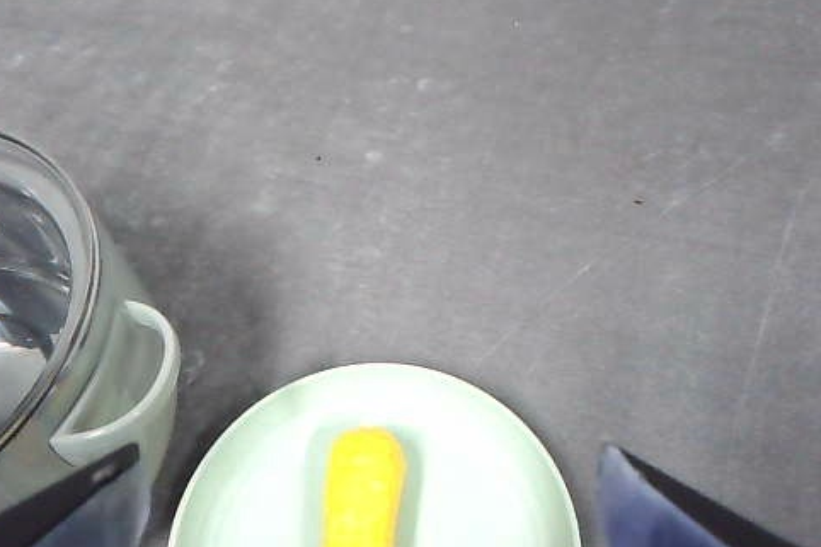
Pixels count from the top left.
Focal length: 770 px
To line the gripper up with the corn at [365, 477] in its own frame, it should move 0.003 m to the left and 0.139 m down.
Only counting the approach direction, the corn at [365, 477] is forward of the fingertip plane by 0.207 m.
